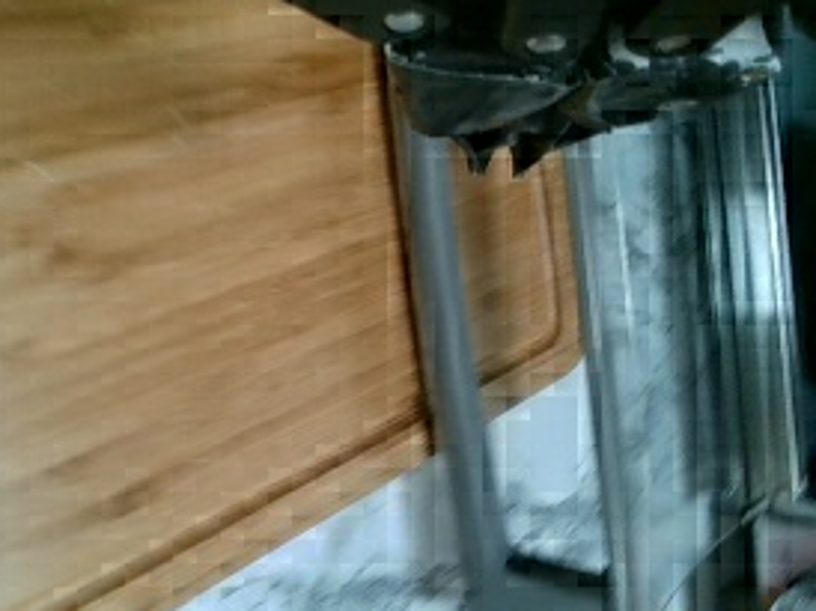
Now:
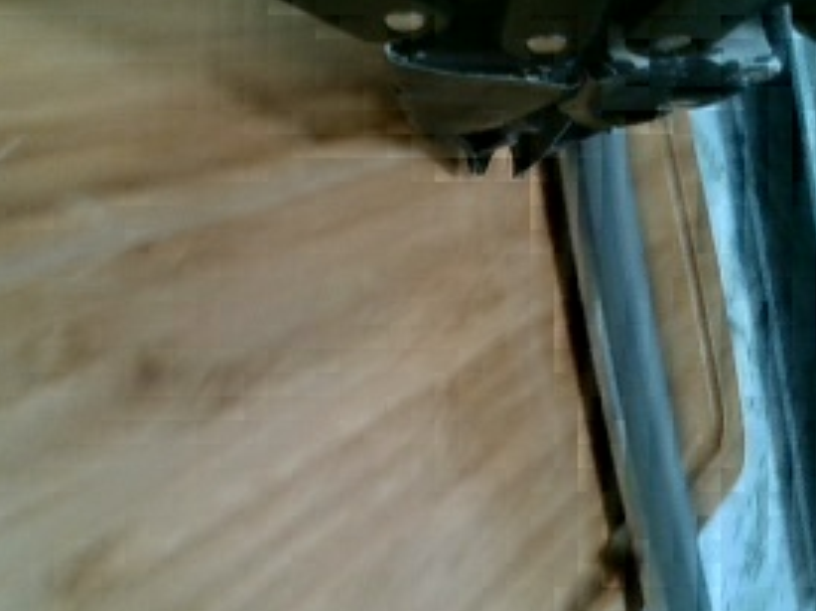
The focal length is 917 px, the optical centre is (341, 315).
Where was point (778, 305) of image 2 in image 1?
[680, 243]
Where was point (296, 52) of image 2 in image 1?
[177, 69]
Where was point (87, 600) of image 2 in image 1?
[20, 366]
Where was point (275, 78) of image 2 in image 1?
[160, 86]
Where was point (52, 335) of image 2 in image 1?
[6, 230]
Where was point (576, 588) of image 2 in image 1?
[384, 423]
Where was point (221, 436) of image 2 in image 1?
[107, 292]
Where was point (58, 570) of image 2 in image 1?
[4, 348]
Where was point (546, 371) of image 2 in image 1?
[373, 275]
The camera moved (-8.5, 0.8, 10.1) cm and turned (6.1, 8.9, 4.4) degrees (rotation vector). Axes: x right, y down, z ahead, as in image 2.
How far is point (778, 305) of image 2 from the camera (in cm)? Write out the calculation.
Match in image 1: (680, 243)
Lens distortion: small
Without the rotation = (680, 243) rotated by (-6.1, -8.9, -4.4) degrees = (522, 323)
Parallax in x = 522 - 778 = -256 px
Pixels from centre = 522 - 341 = 181 px
Depth = (focal length × move right - pixels from centre × move ahead) / parallax = (917 × (-8.5) - 181 × 10.1) / (-256) = (-7794.5 - 1828.1) / (-256) = -9622.6 / (-256) = 37.6 cm
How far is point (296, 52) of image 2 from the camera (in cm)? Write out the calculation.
Match in image 1: (177, 69)
Lens distortion: small
Without the rotation = (177, 69) rotated by (-6.1, -8.9, -4.4) degrees = (15, 182)
Parallax in x = 15 - 296 = -281 px
Pixels from centre = 15 - 341 = -326 px
Depth = (focal length × move right - pixels from centre × move ahead) / parallax = (917 × (-8.5) - (-326) × 10.1) / (-281) = (-7794.5 - (-3292.6)) / (-281) = -4501.9 / (-281) = 16.0 cm
